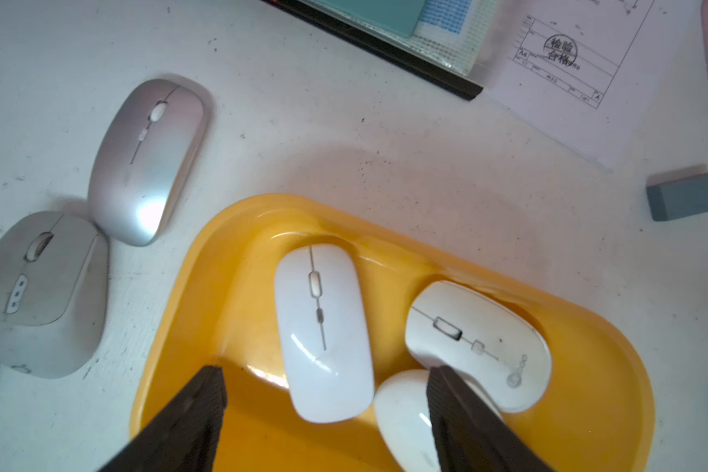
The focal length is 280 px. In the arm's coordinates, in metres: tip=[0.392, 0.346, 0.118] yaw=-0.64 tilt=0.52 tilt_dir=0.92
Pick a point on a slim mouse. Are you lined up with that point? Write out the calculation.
Slim mouse: at (321, 333)
Where the gripper would land: (332, 318)
Offset right in the image ≈ -0.007 m
Offset up in the image ≈ -0.009 m
Image right, in the arm's axes = (cos(yaw), sin(yaw)) = (cos(-0.64), sin(-0.64)) = (0.802, -0.597)
Image up, in the arm's axes = (-sin(yaw), cos(yaw)) = (0.597, 0.802)
Move = offset right × image right + offset up × image up = -0.007 × (0.802, -0.597) + (-0.009) × (0.597, 0.802) = (-0.011, -0.003) m
Goal = tip + move = (0.392, 0.346) + (-0.011, -0.003) = (0.381, 0.343) m
Length of the move = √((-0.011)² + (-0.003)²) = 0.011 m
Lined up (within 0.02 m)? 0.011 < 0.02, so yes
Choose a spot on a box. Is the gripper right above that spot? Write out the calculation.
Box: at (214, 278)
Where the gripper would land: (332, 318)
Offset right in the image ≈ -0.075 m
Offset up in the image ≈ 0.023 m
Image right, in the arm's axes = (cos(yaw), sin(yaw)) = (cos(-0.64), sin(-0.64)) = (0.802, -0.597)
Image up, in the arm's axes = (-sin(yaw), cos(yaw)) = (0.597, 0.802)
Move = offset right × image right + offset up × image up = -0.075 × (0.802, -0.597) + 0.023 × (0.597, 0.802) = (-0.046, 0.063) m
Goal = tip + move = (0.392, 0.346) + (-0.046, 0.063) = (0.346, 0.409) m
Length of the move = √((-0.046)² + 0.063²) = 0.078 m
Lined up (within 0.02 m)? 0.078 ≥ 0.02, so no
